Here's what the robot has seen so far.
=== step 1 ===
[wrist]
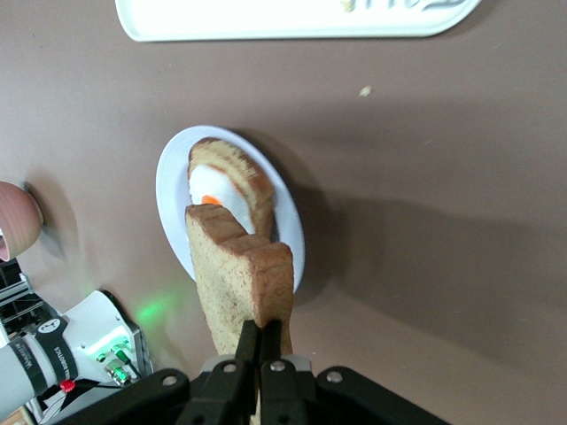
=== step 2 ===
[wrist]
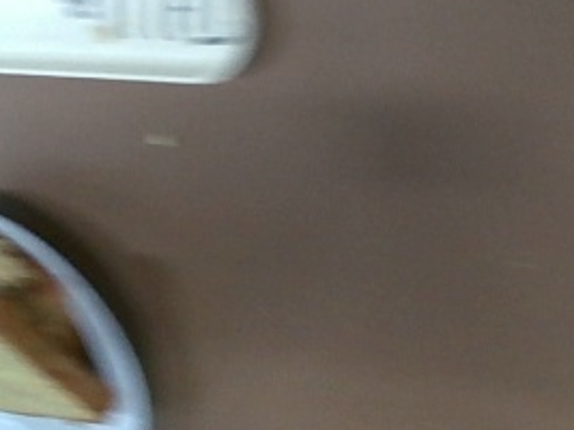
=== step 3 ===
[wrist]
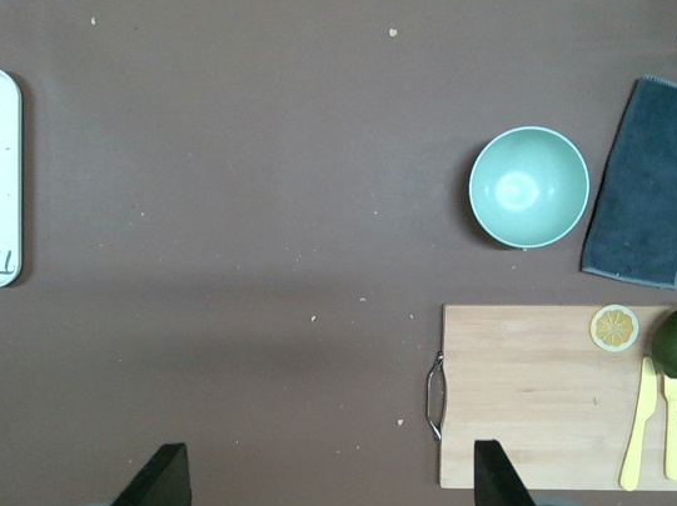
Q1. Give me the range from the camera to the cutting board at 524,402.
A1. 0.582 m, roughly.

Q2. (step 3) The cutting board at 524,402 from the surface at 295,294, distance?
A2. Roughly 0.316 m in a straight line.

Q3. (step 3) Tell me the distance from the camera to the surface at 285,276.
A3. 0.606 m, roughly.

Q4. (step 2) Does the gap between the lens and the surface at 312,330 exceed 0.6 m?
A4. No.

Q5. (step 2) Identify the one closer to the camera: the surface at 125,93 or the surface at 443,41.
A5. The nearer one is the surface at 443,41.

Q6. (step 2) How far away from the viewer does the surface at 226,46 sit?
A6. The depth is 0.395 m.

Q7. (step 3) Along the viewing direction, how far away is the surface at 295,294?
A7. 0.606 m or so.

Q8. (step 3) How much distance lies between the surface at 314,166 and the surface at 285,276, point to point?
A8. Best guess: 0.140 m.

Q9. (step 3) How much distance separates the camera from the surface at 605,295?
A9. Somewhere near 0.579 m.

